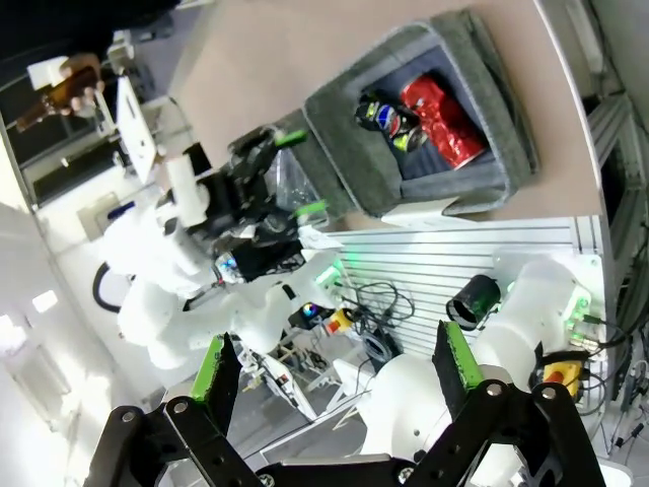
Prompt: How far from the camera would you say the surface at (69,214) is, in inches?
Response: Approximately 179.0 inches

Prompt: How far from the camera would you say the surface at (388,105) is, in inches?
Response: Approximately 19.2 inches

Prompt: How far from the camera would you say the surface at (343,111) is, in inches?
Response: Approximately 22.5 inches

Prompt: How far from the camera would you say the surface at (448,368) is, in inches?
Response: Approximately 4.6 inches

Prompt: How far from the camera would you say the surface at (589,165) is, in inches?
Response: Approximately 13.3 inches

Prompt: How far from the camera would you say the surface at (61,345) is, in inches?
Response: Approximately 124.4 inches

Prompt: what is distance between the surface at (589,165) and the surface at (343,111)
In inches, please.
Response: Approximately 15.0 inches

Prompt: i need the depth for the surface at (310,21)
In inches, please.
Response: Approximately 21.6 inches

